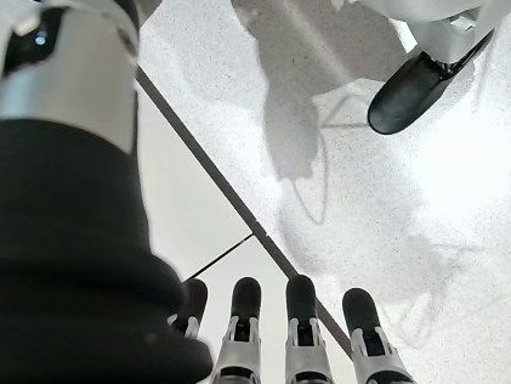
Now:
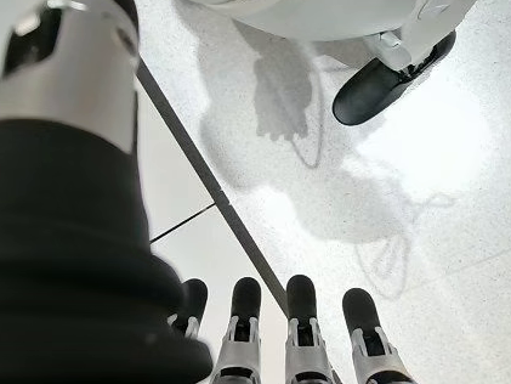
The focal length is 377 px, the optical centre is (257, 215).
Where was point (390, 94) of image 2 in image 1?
[431, 94]
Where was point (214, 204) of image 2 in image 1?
[252, 235]
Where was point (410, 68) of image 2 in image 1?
[450, 63]
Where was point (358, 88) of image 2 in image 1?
[395, 91]
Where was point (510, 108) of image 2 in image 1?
out of view
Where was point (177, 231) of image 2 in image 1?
[220, 265]
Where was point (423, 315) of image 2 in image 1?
[506, 337]
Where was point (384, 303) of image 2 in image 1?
[457, 327]
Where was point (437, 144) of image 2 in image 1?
[490, 140]
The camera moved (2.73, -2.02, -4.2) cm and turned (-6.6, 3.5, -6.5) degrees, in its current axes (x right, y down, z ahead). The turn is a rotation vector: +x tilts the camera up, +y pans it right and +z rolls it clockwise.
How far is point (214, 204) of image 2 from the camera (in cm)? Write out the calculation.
In image 1: (252, 235)
Lens distortion: small
With the camera's turn undone = (252, 235) rotated by (6.6, -3.5, 6.5) degrees = (229, 190)
Parallax in x = 229 - 214 = 15 px
Pixels from centre = 229 - 257 = -28 px
Depth = (focal length * move right - pixels from centre * move ahead) / parallax = (377 * 2.73 - (-28) * (-4.2)) / 15 = (1029.21 - 117.6) / 15 = 911.61 / 15 = 60.8 cm
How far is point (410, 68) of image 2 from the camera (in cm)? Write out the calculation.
In image 1: (450, 63)
Lens distortion: too large to triangulate
Depth ~ 49.3 cm
